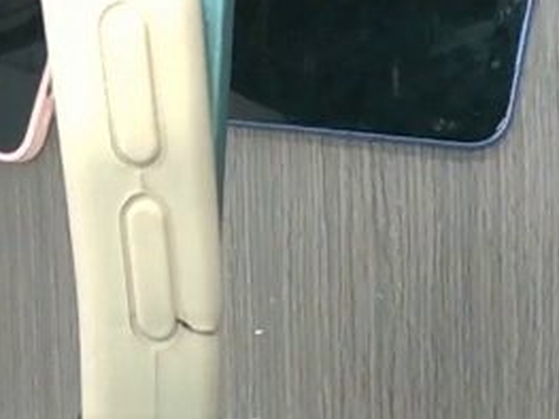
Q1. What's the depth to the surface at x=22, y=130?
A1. 389 mm.

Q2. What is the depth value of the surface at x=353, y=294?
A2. 346 mm.

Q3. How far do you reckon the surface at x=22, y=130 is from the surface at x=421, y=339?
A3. 188 mm.

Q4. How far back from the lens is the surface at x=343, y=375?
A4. 345 mm.

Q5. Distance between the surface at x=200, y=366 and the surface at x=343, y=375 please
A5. 277 mm.

